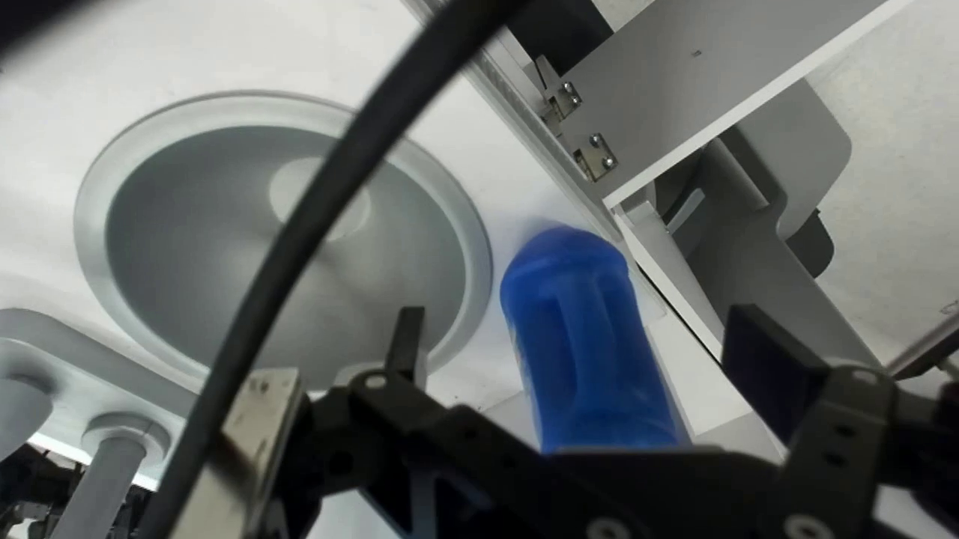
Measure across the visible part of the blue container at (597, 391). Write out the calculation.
Actual size ≈ 4.1 cm
Opposite edges: (519, 363), (642, 329)
Size in pixels = √((642 − 519)² + (363 − 329)²) = 128 px
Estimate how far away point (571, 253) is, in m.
0.19
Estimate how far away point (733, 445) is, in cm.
43.7
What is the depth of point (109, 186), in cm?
19.1
